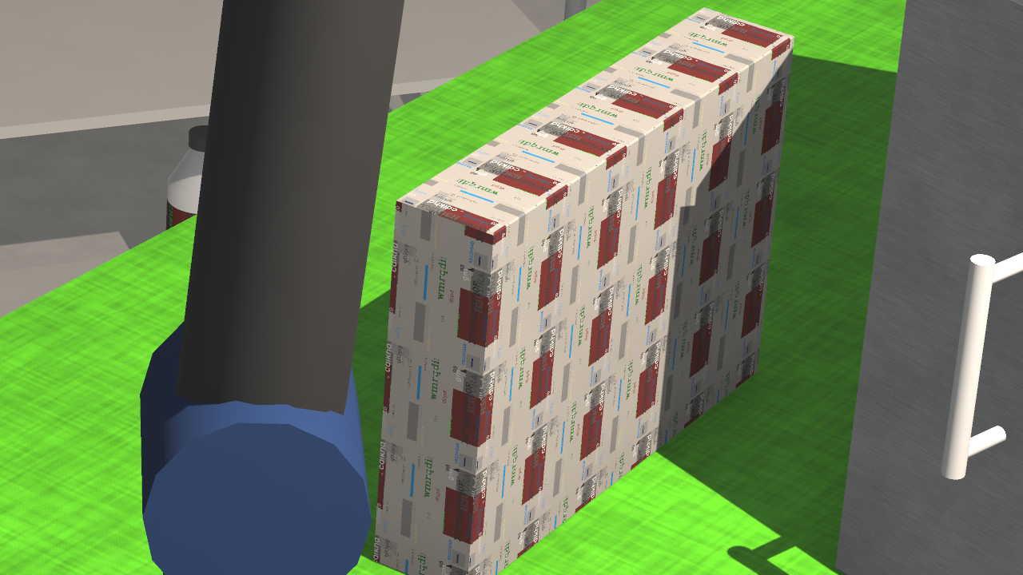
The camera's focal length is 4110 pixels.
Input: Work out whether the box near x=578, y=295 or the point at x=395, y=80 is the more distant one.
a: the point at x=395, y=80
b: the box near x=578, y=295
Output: a: the point at x=395, y=80
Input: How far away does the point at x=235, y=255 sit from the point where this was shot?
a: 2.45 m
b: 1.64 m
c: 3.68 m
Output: b: 1.64 m
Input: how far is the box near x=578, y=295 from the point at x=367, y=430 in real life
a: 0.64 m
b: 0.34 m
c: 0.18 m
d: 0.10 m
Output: c: 0.18 m
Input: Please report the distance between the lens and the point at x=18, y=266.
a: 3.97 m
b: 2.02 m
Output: a: 3.97 m
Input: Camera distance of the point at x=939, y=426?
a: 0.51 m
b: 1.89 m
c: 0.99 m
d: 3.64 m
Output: b: 1.89 m
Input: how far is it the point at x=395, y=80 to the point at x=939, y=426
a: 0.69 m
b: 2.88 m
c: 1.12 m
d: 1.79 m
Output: d: 1.79 m
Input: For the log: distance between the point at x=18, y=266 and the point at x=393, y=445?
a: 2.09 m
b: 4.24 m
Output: a: 2.09 m
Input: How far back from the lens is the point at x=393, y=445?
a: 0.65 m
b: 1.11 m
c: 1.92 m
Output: c: 1.92 m
